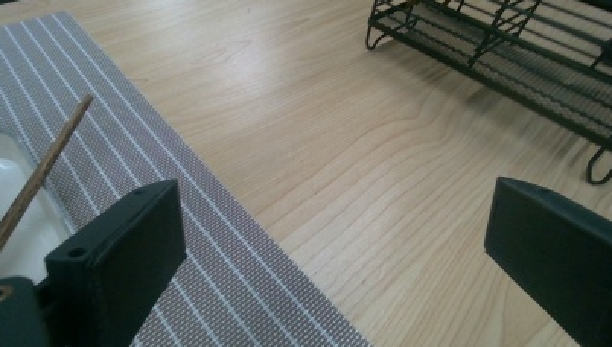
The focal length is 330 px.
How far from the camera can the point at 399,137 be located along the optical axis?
24.2 centimetres

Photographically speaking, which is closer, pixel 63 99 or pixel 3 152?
pixel 3 152

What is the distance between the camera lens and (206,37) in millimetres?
304

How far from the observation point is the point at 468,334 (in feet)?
0.528

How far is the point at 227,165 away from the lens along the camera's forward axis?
0.695 feet

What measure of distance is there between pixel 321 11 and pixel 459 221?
0.266 metres

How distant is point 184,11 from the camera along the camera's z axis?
33.0 cm

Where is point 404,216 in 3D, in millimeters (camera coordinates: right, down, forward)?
(59, 26, 200)

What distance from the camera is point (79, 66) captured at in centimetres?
26.1

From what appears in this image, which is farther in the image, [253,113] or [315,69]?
[315,69]

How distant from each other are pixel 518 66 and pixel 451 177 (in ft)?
0.581

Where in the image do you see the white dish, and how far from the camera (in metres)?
[29, 233], 0.169 metres

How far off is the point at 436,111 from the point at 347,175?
0.341 ft

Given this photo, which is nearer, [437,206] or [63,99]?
[437,206]

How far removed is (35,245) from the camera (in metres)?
0.165

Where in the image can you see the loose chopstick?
(29, 189)

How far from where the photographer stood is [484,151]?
24.0cm

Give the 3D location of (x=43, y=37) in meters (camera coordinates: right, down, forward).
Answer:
(-0.229, -0.119, 0.281)

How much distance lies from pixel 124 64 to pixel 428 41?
0.919 ft
